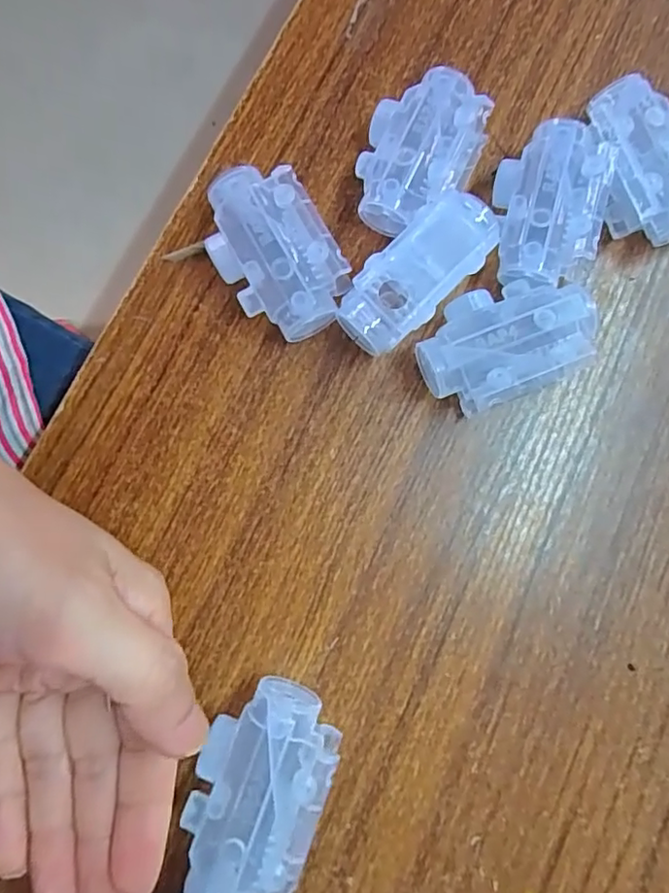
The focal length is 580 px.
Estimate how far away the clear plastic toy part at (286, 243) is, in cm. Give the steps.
Edge pixels: (226, 171), (321, 330)
Real span ≈ 7.5 cm
Span in pixels = sqrt((321 - 226)^2 + (330 - 171)^2) = 185 px
Depth = focal length * real span / span in pixels = 580 * 7.5 / 185 = 23.5 cm
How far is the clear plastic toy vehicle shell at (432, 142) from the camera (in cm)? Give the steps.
Edge pixels: (449, 67), (391, 238)
Real span ≈ 7.5 cm
Span in pixels = sqrt((449 - 391)^2 + (238 - 67)^2) = 181 px
Depth = focal length * real span / span in pixels = 580 * 7.5 / 181 = 24.0 cm
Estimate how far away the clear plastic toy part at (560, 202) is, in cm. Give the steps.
Edge pixels: (555, 118), (555, 286)
Real span ≈ 7.0 cm
Span in pixels = 286 - 118 = 168 px
Depth = focal length * real span / span in pixels = 580 * 7.0 / 168 = 24.2 cm
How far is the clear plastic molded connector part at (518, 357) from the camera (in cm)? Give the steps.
Edge pixels: (420, 372), (594, 302)
Real span ≈ 7.6 cm
Span in pixels = sqrt((594 - 420)^2 + (372 - 302)^2) = 188 px
Depth = focal length * real span / span in pixels = 580 * 7.6 / 188 = 23.4 cm
